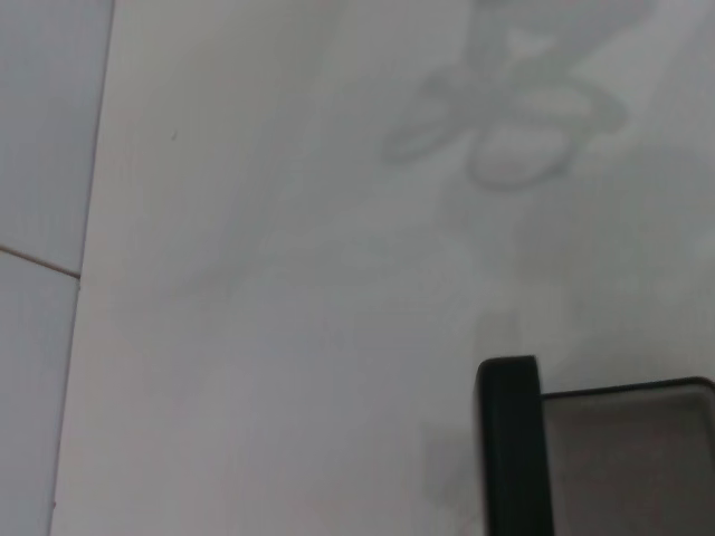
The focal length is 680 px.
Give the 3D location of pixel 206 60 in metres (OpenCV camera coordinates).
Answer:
(-0.097, -0.142, 0.461)

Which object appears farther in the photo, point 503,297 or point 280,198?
point 280,198

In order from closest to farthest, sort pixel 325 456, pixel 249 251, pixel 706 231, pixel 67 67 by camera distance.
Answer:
pixel 706 231
pixel 325 456
pixel 249 251
pixel 67 67

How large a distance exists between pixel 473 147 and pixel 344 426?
0.148m

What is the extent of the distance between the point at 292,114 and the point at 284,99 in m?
0.013

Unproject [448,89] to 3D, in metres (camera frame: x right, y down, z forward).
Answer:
(0.051, -0.094, 0.352)

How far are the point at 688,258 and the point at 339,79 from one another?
0.700ft

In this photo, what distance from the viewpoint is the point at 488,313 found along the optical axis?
11.99 inches

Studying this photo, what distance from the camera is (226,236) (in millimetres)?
403

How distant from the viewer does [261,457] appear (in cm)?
33.9

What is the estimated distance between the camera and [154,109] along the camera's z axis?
475mm

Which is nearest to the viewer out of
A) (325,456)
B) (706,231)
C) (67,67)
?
(706,231)

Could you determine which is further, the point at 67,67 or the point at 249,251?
the point at 67,67

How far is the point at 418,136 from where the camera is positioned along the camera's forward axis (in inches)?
13.93

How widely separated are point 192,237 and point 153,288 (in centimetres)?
4.0

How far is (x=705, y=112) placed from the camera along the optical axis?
282 mm

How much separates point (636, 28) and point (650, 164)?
2.69 inches

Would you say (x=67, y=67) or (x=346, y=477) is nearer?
(x=346, y=477)

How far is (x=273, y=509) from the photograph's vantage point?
12.75 inches

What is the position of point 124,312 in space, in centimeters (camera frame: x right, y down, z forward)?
(-14.1, 2.6, 42.8)

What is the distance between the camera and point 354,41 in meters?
0.394

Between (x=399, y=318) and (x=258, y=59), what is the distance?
0.674 feet

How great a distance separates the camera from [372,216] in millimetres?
354
